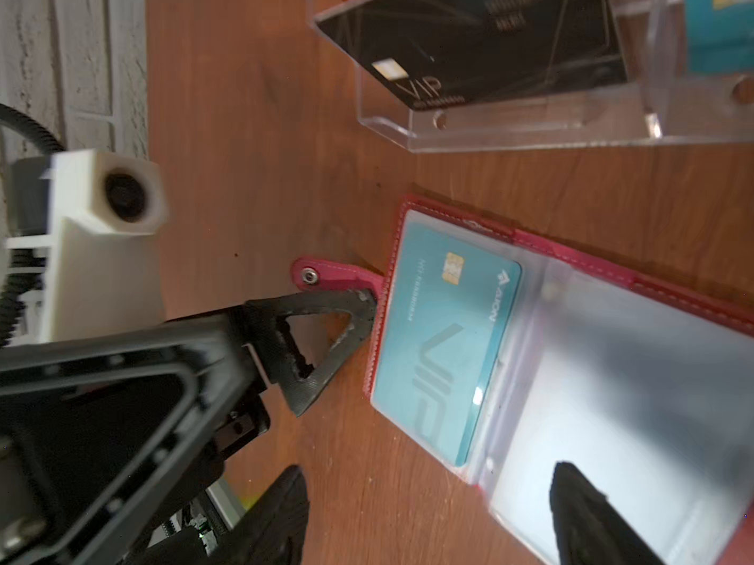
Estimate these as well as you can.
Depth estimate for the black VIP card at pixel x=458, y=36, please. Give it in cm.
Depth: 10.5 cm.

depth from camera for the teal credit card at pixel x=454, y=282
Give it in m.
About 0.144 m from the camera.

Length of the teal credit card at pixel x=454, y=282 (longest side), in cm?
Around 8.6 cm, longest side.

